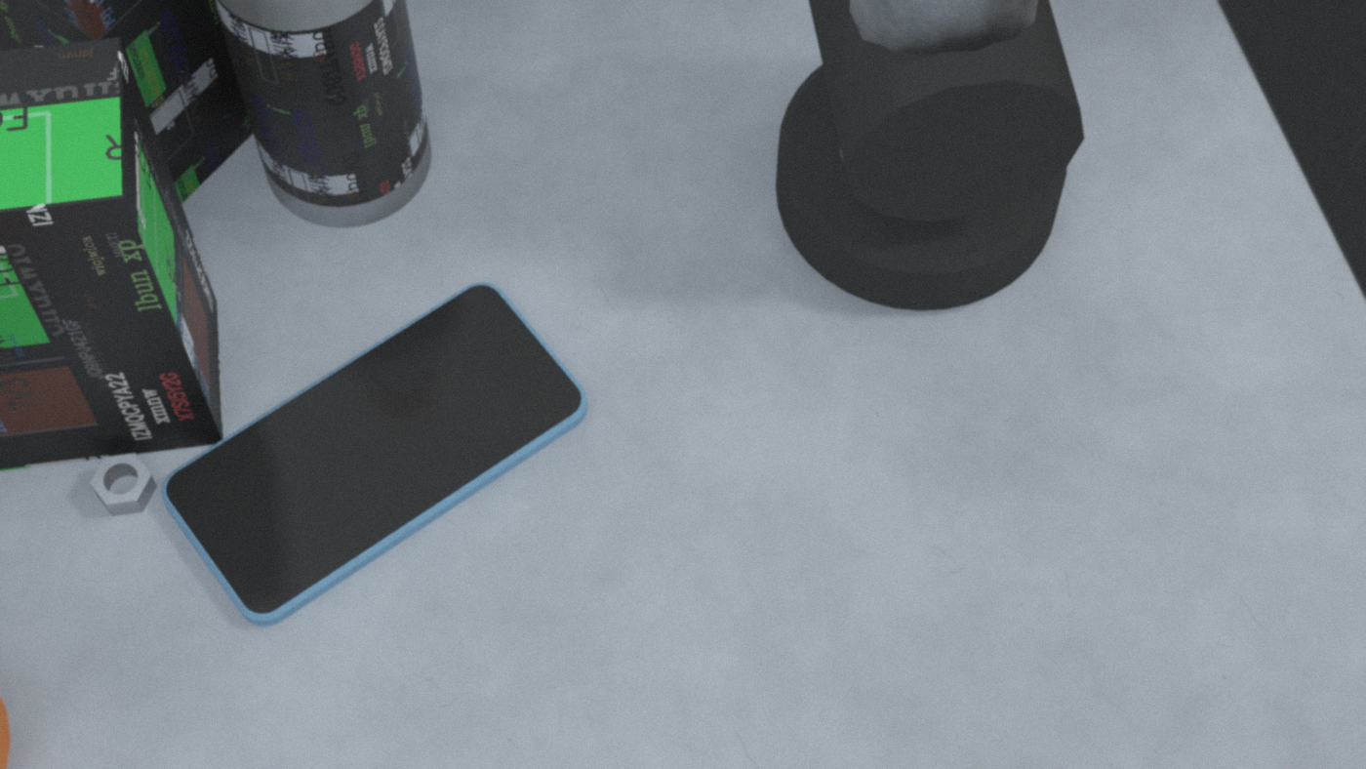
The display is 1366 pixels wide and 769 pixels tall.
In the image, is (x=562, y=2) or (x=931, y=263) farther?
(x=562, y=2)

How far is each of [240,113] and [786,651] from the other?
30.4 centimetres

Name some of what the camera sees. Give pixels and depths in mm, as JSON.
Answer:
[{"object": "nut", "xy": [118, 470], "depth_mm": 814}]

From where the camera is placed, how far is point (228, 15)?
0.768 m

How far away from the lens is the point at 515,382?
82.8 centimetres

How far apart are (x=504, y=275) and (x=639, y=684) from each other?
6.91 inches

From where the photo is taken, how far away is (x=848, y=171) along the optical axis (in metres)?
0.771

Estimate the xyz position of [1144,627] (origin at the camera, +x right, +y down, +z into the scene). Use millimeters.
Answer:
(163, 86, 790)

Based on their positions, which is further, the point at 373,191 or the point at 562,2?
the point at 562,2

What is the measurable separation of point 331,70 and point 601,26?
0.544ft

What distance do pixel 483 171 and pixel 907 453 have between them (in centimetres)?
20.5

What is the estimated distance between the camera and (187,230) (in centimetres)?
80.1

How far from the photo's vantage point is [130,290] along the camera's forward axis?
72.5cm

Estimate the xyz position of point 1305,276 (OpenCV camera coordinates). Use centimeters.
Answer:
(24.0, -4.2, 85.9)

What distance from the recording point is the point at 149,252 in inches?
28.05

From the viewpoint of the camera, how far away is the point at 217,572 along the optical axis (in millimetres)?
792

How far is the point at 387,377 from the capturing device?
0.829 meters
